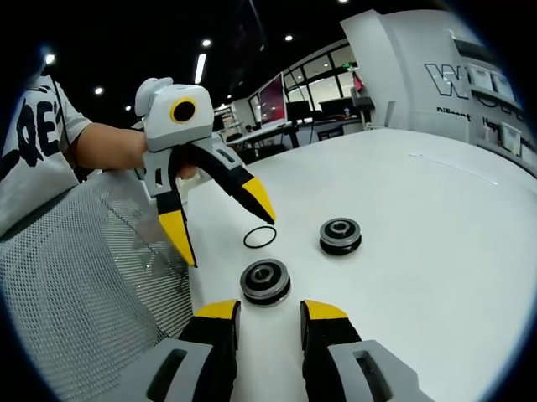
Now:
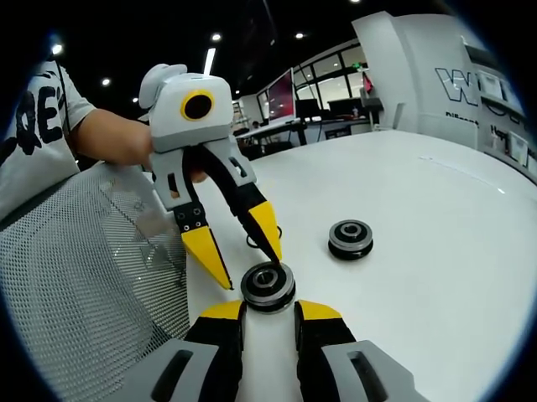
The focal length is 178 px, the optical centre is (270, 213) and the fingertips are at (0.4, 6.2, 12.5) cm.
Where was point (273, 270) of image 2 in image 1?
[269, 267]
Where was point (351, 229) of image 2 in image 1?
[340, 227]
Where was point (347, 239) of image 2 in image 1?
[337, 236]
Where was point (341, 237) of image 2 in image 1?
[330, 234]
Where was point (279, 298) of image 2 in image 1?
[275, 291]
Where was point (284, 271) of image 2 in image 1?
[279, 267]
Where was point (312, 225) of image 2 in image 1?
[305, 224]
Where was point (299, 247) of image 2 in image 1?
[293, 245]
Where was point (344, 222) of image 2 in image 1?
[333, 220]
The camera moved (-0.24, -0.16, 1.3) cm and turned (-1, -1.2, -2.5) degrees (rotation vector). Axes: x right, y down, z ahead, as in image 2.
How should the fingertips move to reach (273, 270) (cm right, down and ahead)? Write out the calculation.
Match in image 1: (269, 267)
Lens distortion: small
With the camera's turn undone = (269, 267) rotated by (1, 1.2, 2.5) degrees = (270, 264)
Disparity in y = 264 - 270 = -6 px, too small to triangulate
Depth by eye ≈ 13.3 cm
Right of the camera ≈ 0.2 cm
Down from the camera ≈ 4.5 cm
From the fingertips = (right, down, depth) - fingertips = (0.2, 4.5, 13.3) - (0.4, 6.2, 12.5) = (-0.2, -1.7, 0.8) cm
Between the fingers? maybe
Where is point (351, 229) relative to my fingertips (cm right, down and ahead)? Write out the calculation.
Match in image 1: (340, 227)
Lens distortion: small
With the camera's turn undone = (340, 227) rotated by (1, 1.2, 2.5) degrees = (344, 227)
Disparity in x = 344 - 351 = -7 px, too small to triangulate
Depth by eye ≈ 15.5 cm
Right of the camera ≈ 7.6 cm
Down from the camera ≈ 1.6 cm
From the fingertips = (right, down, depth) - fingertips = (7.6, 1.6, 15.5) - (0.4, 6.2, 12.5) = (7.2, -4.6, 3.0) cm
Between the fingers? no
